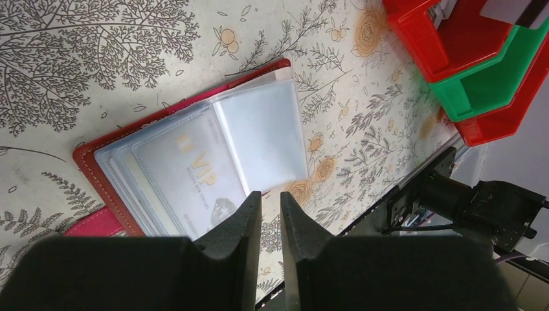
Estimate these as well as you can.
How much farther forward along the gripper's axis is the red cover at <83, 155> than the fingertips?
1.9cm
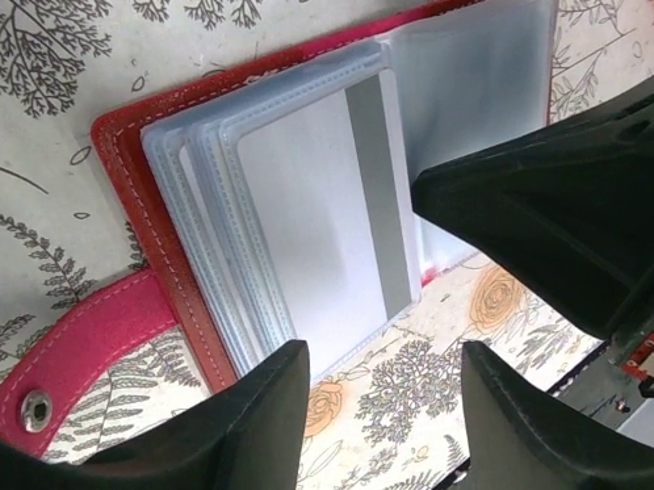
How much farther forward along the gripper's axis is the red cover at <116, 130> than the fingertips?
2.8cm
